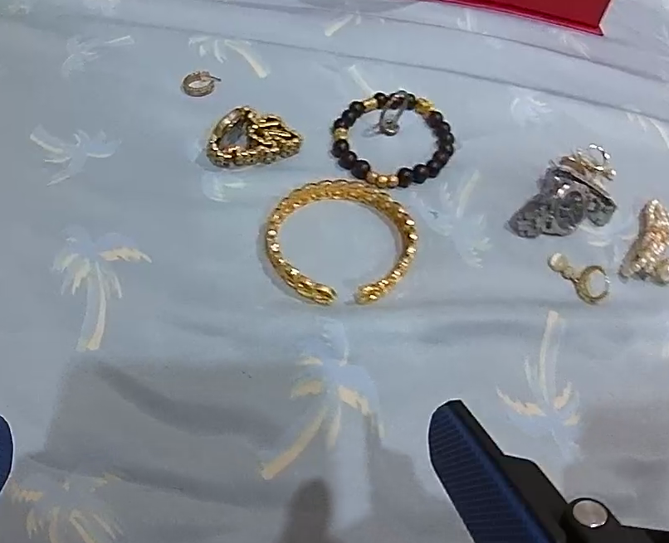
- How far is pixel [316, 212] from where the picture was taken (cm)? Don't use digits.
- twenty-one centimetres
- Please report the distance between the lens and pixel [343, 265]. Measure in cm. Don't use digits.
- twenty centimetres
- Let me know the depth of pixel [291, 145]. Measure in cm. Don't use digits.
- twenty-three centimetres
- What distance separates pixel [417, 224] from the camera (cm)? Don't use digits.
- twenty-two centimetres
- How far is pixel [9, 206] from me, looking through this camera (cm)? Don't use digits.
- twenty centimetres
